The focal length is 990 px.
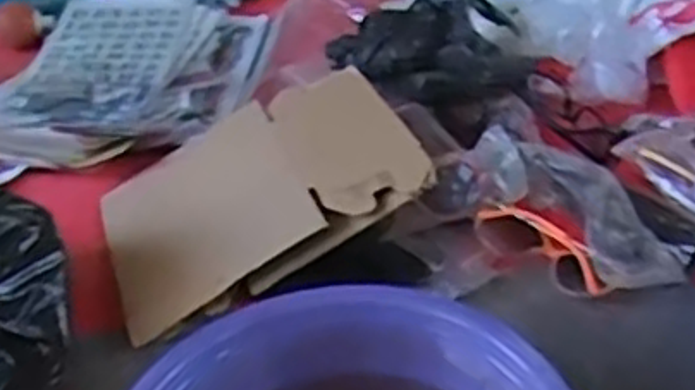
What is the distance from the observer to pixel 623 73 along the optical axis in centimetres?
102.3

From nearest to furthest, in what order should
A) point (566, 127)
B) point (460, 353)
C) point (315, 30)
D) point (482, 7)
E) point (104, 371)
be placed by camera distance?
1. point (460, 353)
2. point (104, 371)
3. point (566, 127)
4. point (482, 7)
5. point (315, 30)

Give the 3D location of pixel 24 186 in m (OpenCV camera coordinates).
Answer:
(-0.332, -0.009, 1.017)

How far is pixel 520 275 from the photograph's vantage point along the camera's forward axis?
835mm

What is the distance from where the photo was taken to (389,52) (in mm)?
1027

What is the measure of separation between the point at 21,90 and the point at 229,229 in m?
0.385

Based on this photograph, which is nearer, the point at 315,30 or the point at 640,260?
the point at 640,260

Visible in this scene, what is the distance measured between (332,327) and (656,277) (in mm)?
284

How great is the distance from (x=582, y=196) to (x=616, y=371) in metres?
0.157

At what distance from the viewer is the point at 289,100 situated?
3.176ft

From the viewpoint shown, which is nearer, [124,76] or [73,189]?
[73,189]

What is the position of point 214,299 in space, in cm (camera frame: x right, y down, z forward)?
(-11.0, 8.7, 81.9)

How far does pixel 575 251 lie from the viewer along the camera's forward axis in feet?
2.676

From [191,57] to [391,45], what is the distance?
10.28 inches

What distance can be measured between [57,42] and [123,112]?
0.737 feet

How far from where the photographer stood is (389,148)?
0.851m

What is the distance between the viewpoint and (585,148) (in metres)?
0.919

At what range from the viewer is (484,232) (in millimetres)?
858

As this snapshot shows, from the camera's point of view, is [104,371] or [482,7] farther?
[482,7]

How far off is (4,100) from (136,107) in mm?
159

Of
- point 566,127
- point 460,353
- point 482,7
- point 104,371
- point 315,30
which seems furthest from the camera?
point 315,30

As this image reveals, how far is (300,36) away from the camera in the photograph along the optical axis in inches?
46.80

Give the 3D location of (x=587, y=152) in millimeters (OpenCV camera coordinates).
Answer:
(221, -40, 916)
